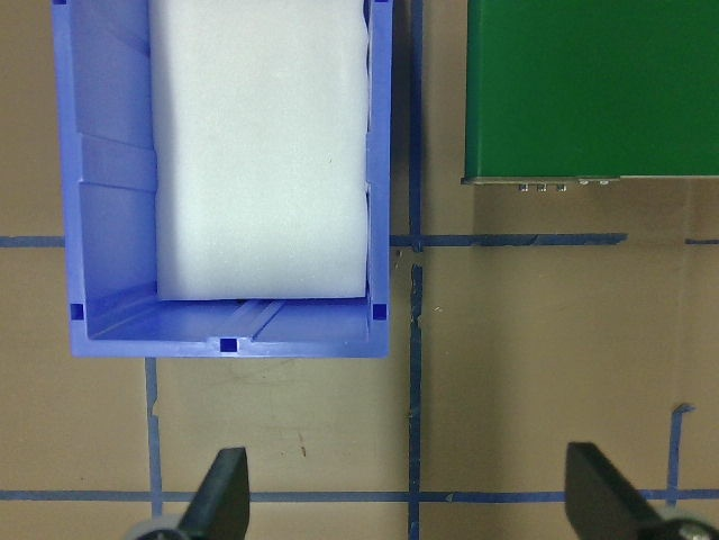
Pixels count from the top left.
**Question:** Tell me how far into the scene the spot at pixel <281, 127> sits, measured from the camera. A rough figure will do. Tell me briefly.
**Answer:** Looks like 0.42 m.

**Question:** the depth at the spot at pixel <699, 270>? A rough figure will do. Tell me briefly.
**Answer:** Approximately 0.45 m.

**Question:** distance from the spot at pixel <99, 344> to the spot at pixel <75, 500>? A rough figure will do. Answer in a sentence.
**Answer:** That's roughly 0.26 m.

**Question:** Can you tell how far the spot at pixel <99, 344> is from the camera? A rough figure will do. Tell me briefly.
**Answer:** About 0.33 m from the camera.

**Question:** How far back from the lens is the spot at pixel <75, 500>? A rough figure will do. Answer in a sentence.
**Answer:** It's 0.49 m away.

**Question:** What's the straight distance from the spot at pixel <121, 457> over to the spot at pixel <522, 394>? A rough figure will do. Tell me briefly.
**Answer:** Around 0.37 m, point to point.

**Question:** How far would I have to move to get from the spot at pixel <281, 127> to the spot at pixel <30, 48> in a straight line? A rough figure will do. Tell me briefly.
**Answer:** Roughly 0.23 m.

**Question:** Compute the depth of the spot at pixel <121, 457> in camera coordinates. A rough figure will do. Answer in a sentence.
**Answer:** I'd say 0.48 m.

